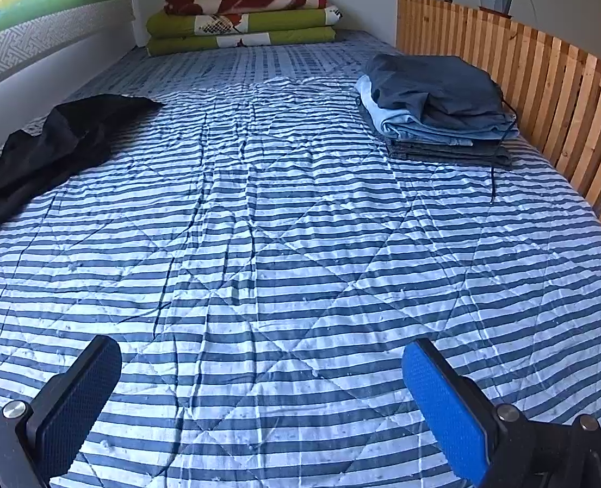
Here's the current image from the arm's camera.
Of point column 208, row 366 and point column 339, row 243, nearest the camera position is point column 208, row 366.
The camera sees point column 282, row 31 at a depth of 131.4 centimeters.
Along the viewing axis, point column 310, row 401 lies beyond point column 275, row 468 by 4.5 centimeters.
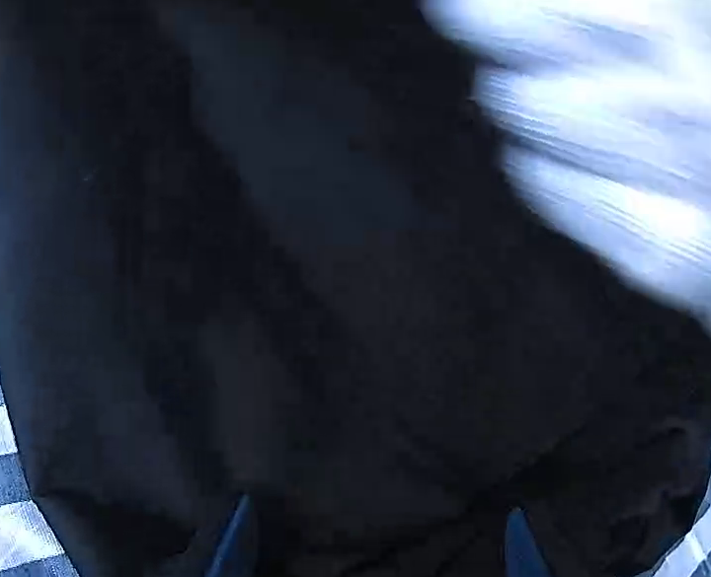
Of point column 309, row 383 and point column 145, row 531, nearest the camera position is point column 145, row 531.
The camera sees point column 68, row 224 at a depth of 12.6 centimeters.
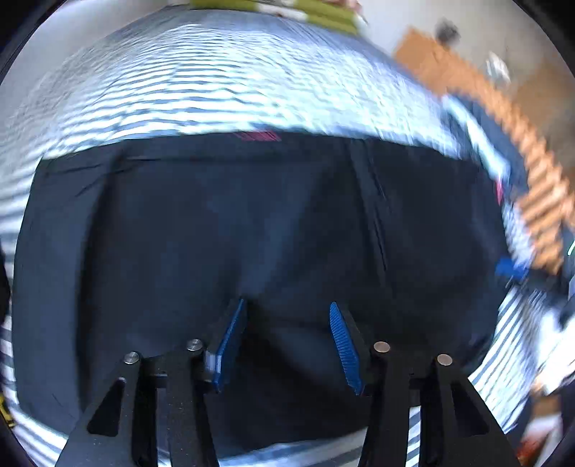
Of point column 369, row 160 and point column 257, row 252, nearest the camera position is point column 257, row 252.
The camera sees point column 126, row 208 at a depth of 13.3 centimeters.
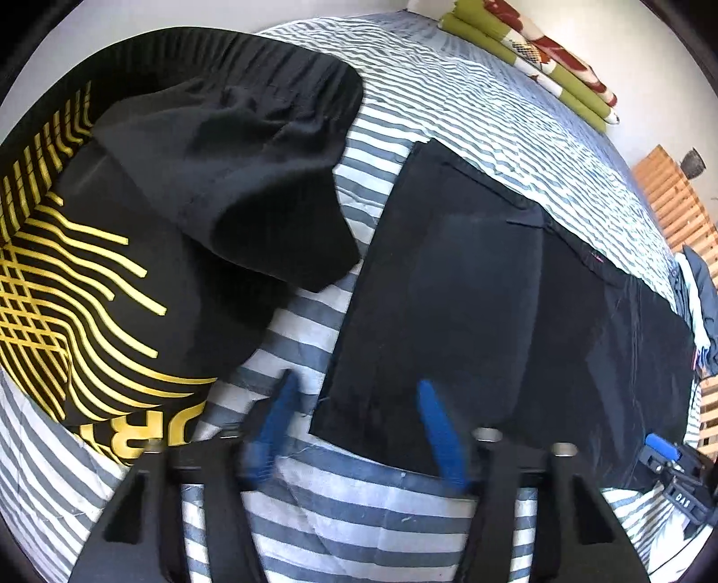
Of point column 489, row 202 and point column 240, row 459, nearest the camera position is point column 240, row 459.
The camera sees point column 372, row 80 at a depth of 27.0 centimeters.
